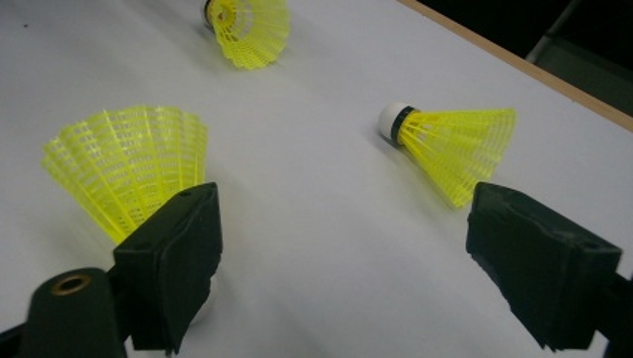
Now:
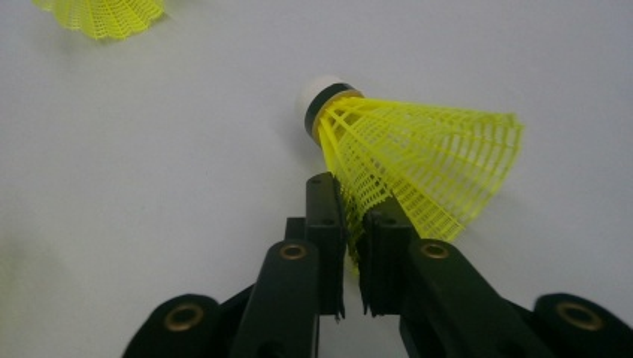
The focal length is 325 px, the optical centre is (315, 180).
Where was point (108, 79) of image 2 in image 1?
[247, 92]
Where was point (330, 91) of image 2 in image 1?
[405, 112]
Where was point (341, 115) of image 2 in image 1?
[416, 125]
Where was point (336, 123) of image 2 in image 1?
[415, 130]
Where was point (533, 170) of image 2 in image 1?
[510, 173]
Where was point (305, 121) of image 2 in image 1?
[391, 131]
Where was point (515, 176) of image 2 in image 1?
[502, 175]
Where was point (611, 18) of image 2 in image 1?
[531, 106]
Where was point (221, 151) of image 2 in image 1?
[333, 141]
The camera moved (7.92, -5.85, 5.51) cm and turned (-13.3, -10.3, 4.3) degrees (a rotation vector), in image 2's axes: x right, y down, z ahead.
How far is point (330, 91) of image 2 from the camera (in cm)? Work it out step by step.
In image 1: (405, 112)
Lens distortion: small
Corrected for the turn = (405, 112) rotated by (13.3, 10.3, -4.3) degrees = (474, 9)
Disparity in x = 474 - 330 = 144 px
Pixels from centre = 474 - 315 = 159 px
Depth = (focal length * move right - pixels from centre * move ahead) / disparity = (325 * 7.92 - 159 * 5.51) / 144 = (2574 - 876.09) / 144 = 1697.91 / 144 = 11.8 cm
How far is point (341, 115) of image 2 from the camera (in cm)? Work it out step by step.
In image 1: (416, 125)
Lens distortion: small
Corrected for the turn = (416, 125) rotated by (13.3, 10.3, -4.3) degrees = (487, 23)
Disparity in x = 487 - 341 = 146 px
Pixels from centre = 487 - 315 = 172 px
Depth = (focal length * move right - pixels from centre * move ahead) / disparity = (325 * 7.92 - 172 * 5.51) / 146 = (2574 - 947.72) / 146 = 1626.28 / 146 = 11.1 cm
